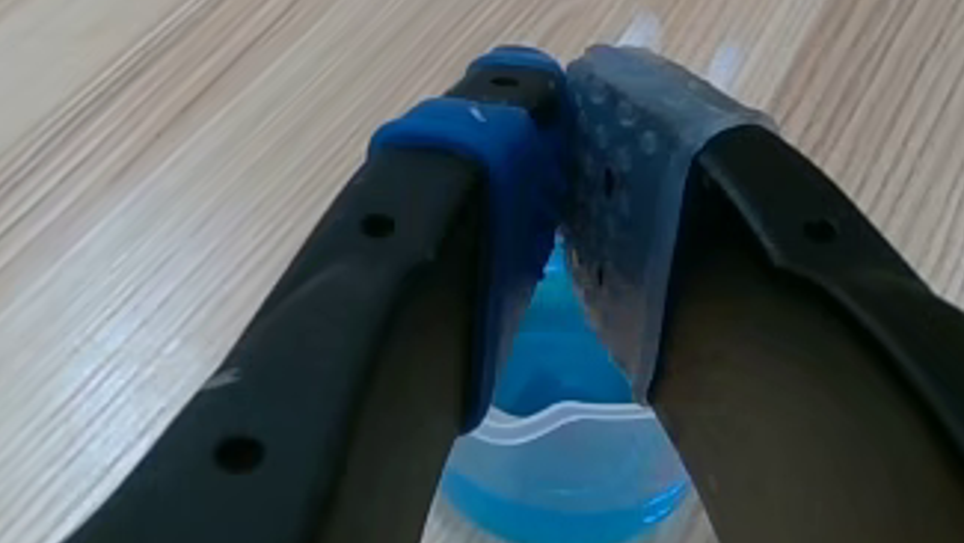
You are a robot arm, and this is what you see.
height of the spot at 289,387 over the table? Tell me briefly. The spot at 289,387 is 20.8 cm above the table.
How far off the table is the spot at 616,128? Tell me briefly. The spot at 616,128 is 19.1 cm above the table.
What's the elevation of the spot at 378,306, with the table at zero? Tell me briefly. The spot at 378,306 is 20.5 cm above the table.
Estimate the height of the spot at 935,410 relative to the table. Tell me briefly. The spot at 935,410 is 21.0 cm above the table.
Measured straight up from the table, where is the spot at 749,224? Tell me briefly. Measured up from the table, the spot at 749,224 is at 20.2 cm.
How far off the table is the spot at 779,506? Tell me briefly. Relative to the table, the height of the spot at 779,506 is 18.7 cm.
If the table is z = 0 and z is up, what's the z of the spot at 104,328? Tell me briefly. The spot at 104,328 is 0.0 cm above the table.
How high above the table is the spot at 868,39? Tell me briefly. Measured up from the table, the spot at 868,39 is at 0.0 cm.
